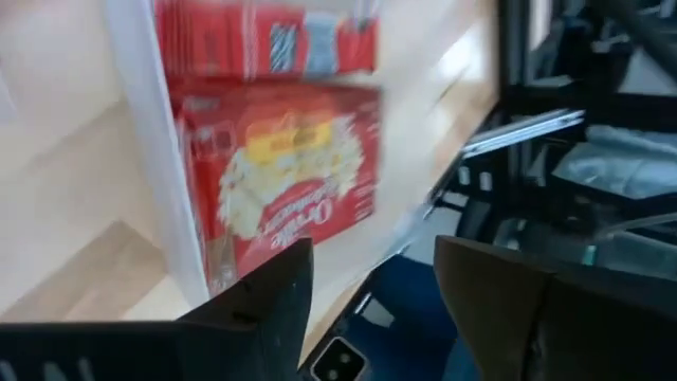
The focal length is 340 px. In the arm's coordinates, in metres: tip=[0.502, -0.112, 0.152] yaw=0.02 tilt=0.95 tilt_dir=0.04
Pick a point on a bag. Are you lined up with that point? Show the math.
Bag: at (282, 181)
Spot straight below the gripper: (183, 191)
Error right in the picture ≈ 0.058 m
Error up in the picture ≈ -0.007 m, ignoring height (the point only appears above the landing spot because of the viewpoint)
Picture right, in the arm's axes = (cos(yaw), sin(yaw)) = (cos(0.02), sin(0.02)) = (1.000, 0.020)
Picture up, in the arm's axes = (-sin(yaw), cos(yaw)) = (-0.020, 1.000)
Move = error right × picture right + error up × picture up = 0.058 × (1.000, 0.020) + (-0.007) × (-0.020, 1.000) = (0.058, -0.006) m
New position = tip + move = (0.502, -0.112) + (0.058, -0.006) = (0.560, -0.118) m
Distance to move = √(0.058² + (-0.006)²) = 0.058 m
Lined up (within 0.02 m)? 0.058 ≥ 0.02, so no
